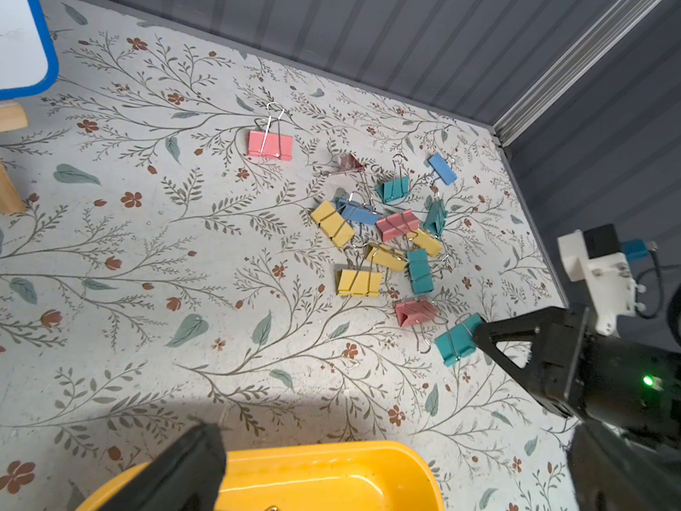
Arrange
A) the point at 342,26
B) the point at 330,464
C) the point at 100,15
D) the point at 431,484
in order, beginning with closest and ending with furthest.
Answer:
the point at 431,484 < the point at 330,464 < the point at 100,15 < the point at 342,26

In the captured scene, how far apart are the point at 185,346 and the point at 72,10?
1.190 ft

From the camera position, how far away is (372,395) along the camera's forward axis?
376mm

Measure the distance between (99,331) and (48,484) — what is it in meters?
0.091

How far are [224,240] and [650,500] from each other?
1.197ft

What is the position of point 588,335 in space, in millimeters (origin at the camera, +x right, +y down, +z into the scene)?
(175, 53, 241)

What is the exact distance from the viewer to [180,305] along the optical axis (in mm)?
342

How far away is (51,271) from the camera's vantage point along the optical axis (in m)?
0.316

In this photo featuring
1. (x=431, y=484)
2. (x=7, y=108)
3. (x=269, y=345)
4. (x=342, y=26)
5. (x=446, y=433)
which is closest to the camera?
(x=7, y=108)

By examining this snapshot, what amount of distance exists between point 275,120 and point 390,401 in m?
0.342

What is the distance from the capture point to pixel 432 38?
0.570 meters

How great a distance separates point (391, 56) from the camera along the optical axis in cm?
58.9

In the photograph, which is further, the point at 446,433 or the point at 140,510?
the point at 446,433

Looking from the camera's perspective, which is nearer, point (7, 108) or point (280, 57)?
point (7, 108)

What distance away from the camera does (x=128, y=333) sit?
12.53 inches

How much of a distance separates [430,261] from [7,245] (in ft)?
1.337

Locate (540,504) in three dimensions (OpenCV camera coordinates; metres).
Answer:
(0.224, 0.259, 0.399)

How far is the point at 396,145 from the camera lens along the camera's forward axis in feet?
1.854

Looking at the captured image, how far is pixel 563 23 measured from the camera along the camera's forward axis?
571mm

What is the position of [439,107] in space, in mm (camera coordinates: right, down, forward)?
(202, -278, 707)

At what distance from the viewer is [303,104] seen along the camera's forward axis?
20.24 inches

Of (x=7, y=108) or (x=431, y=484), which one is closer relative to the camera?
(x=7, y=108)

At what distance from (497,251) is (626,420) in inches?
14.30
